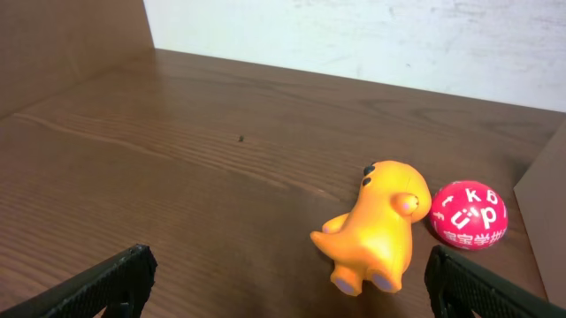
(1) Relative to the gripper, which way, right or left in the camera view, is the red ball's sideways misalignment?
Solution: right
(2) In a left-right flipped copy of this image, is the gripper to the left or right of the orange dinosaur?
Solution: right
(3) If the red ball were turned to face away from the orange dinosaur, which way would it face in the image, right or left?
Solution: right
